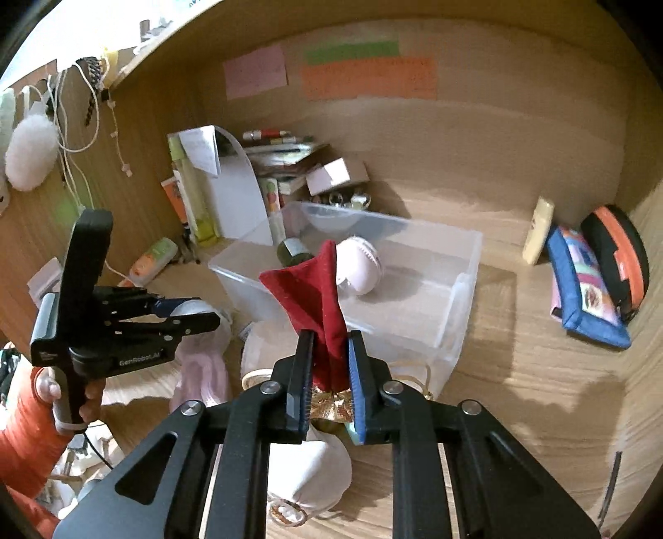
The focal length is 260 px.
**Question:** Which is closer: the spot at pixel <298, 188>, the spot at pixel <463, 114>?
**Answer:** The spot at pixel <463, 114> is nearer the lens.

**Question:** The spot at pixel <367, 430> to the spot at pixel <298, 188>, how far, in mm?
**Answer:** It comes to 357mm.

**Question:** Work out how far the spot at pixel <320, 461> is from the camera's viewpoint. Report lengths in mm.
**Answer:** Roughly 116mm from the viewpoint.

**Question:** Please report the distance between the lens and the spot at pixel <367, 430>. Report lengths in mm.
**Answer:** I'd estimate 62mm.

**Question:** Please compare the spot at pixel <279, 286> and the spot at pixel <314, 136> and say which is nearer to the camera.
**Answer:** The spot at pixel <279, 286> is in front.

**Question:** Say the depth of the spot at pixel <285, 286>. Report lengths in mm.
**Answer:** Roughly 128mm from the viewpoint.

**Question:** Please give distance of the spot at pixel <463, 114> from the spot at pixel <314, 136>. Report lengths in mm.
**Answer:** 244mm

